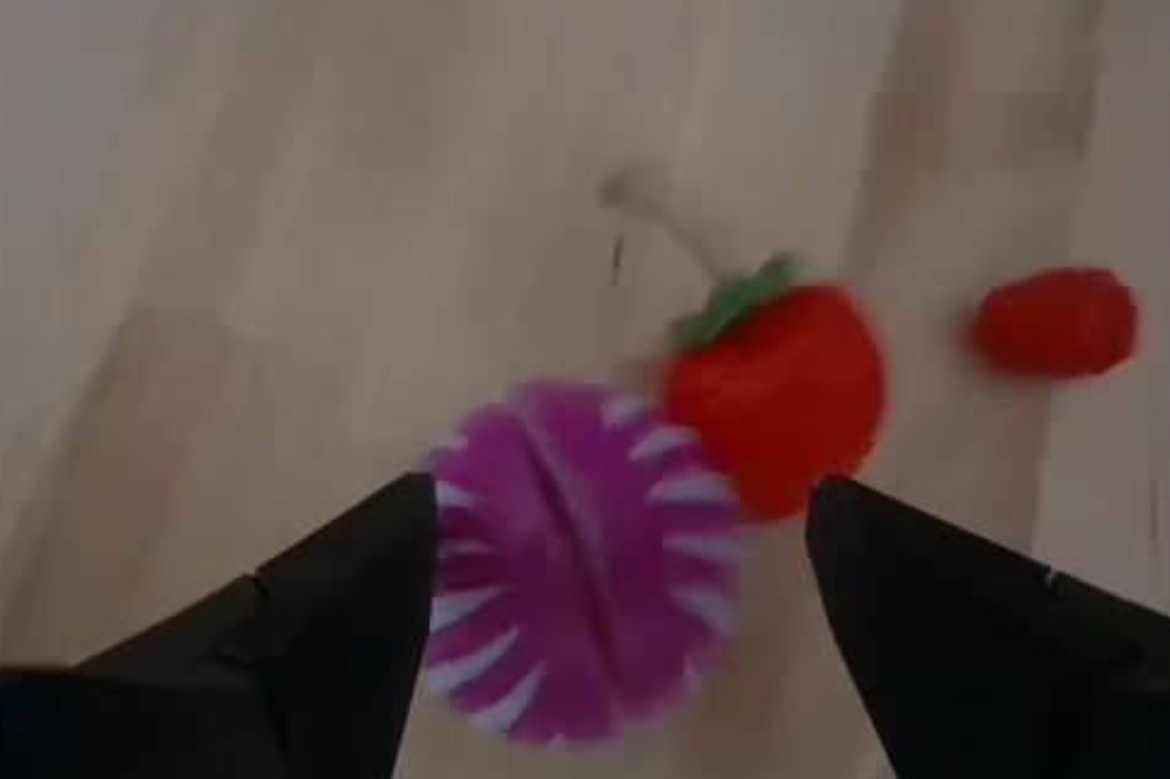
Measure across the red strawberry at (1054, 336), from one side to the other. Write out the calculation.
Actual span ≈ 2.1 cm
Opposite edges: (1054, 270), (1054, 374)
Span in the image = 374 − 270 = 104 px
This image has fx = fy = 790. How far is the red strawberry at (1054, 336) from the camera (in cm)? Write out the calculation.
Distance from the camera = focal length × actual span / span in the image = 790 × 2.1 / 104 = 16.0 cm
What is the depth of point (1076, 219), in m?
0.173
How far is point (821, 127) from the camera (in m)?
0.170
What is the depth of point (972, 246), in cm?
16.9
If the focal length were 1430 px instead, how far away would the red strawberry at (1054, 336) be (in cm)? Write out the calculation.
Distance from the camera = focal length × actual span / span in the image = 1430 × 2.1 / 104 = 28.9 cm
